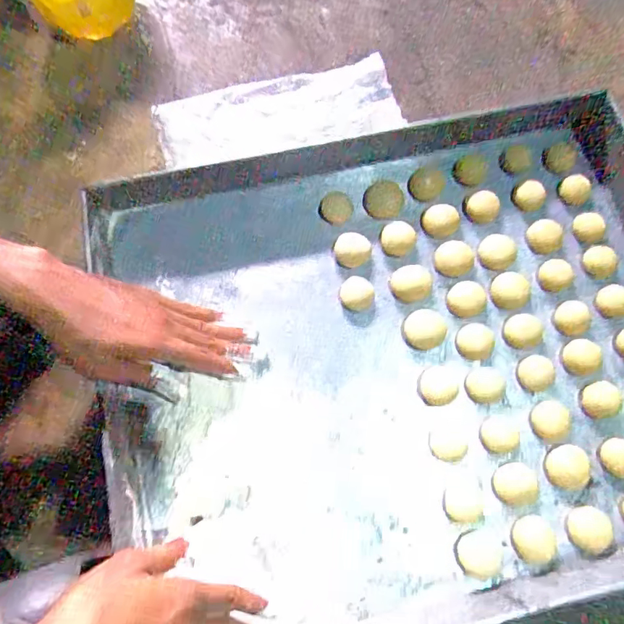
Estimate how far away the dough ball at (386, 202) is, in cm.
49.9
